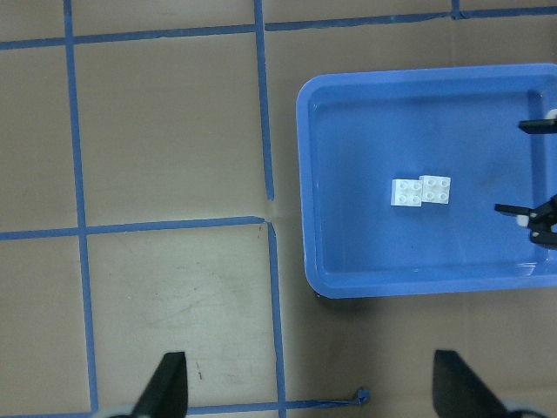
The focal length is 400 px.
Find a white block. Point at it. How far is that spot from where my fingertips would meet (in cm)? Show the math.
Where the fingertips would meet: at (311, 355), depth: about 16.0 cm
White block: at (405, 192), depth: about 49.2 cm
Forward = object depth - fingertip depth = 49.2 - 16.0 = 33.2 cm
Right of the fingertips: about 13.8 cm
Down from the fingertips: about -7.8 cm
Total distance = sqrt(forward^2 + right^2 + down^2) = sqrt(33.2^2 + 13.8^2 + (-7.8)^2) = 36.8 cm
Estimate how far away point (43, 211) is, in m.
0.520
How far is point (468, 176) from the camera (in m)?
0.509
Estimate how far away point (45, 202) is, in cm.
52.0
